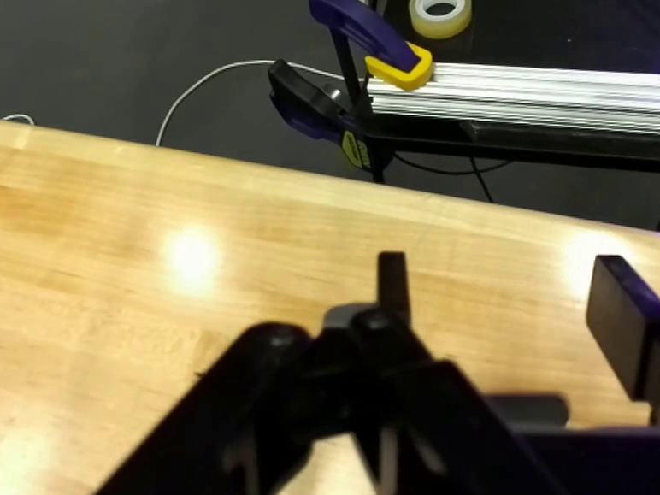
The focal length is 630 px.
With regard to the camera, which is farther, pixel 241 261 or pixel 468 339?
pixel 241 261

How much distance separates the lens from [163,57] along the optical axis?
1795mm

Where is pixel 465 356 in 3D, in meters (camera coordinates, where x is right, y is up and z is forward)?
(0.061, -0.049, 0.278)

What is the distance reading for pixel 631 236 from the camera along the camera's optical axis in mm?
283

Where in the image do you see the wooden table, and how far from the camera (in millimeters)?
[57,277], 350 millimeters

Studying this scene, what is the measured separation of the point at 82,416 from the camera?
1.018 feet

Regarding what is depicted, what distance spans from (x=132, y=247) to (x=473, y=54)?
260mm

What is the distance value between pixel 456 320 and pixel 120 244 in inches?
7.28

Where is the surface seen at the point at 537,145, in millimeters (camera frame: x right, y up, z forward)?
(131, 64, 383)

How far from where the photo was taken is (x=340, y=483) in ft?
0.879

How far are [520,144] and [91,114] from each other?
1595 millimetres

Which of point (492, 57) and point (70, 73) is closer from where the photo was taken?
point (492, 57)

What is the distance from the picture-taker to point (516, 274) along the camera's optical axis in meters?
0.289

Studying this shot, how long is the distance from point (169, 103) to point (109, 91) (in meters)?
0.200

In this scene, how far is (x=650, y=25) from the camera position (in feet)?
1.286

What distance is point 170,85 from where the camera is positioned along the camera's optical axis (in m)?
1.738

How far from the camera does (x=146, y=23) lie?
6.178 ft

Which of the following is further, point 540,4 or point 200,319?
point 540,4
